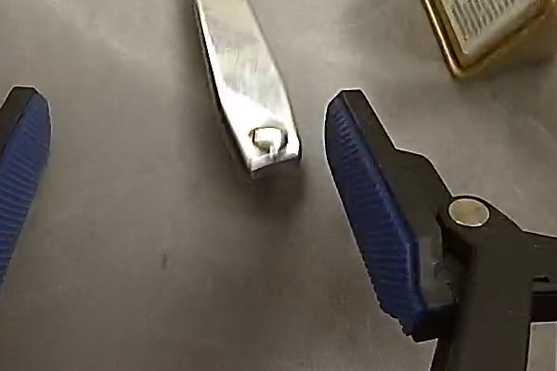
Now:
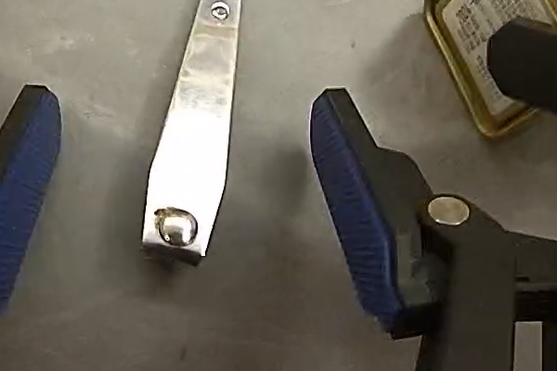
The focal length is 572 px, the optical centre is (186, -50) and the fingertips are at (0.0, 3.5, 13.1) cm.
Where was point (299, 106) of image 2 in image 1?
[283, 33]
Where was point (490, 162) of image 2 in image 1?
[462, 103]
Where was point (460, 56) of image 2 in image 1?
out of view
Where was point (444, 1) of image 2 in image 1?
out of view
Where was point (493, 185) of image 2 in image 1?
[467, 130]
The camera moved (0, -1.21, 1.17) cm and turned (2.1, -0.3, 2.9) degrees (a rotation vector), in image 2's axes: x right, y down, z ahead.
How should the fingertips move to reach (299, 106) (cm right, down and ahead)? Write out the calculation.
In image 1: (283, 33)
Lens distortion: small
With the camera's turn undone = (283, 33) rotated by (-2.1, 0.3, -2.9) degrees = (291, 49)
Disparity in y = 49 − 106 = -57 px
Pixels from centre = 49 − (-50) = 99 px
Depth = (focal length × move down − pixels from centre × move ahead) ÷ disparity = (572 × (-1.21) − 99 × 1.17) ÷ (-57) = (-692.12 − 115.83) ÷ (-57) = -807.95 ÷ (-57) = 14.2 cm
Right of the camera ≈ 2.9 cm
Down from the camera ≈ 4.0 cm
Offset = (right, down, depth) − fingertips = (2.9, 4.0, 14.2) − (0.0, 3.5, 13.1) = (2.9, 0.5, 1.1) cm
If I closed now, would that point be between the fingertips? maybe
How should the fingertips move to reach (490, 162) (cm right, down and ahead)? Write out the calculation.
In image 1: (462, 103)
Lens distortion: too large to triangulate
Estimated depth ≈ 13.0 cm
Right of the camera ≈ 8.1 cm
Down from the camera ≈ 5.7 cm
Offset = (right, down, depth) − fingertips = (8.1, 5.7, 13.0) − (0.0, 3.5, 13.1) = (8.1, 2.2, -0.1) cm
If I closed now, would that point be between the fingertips? no
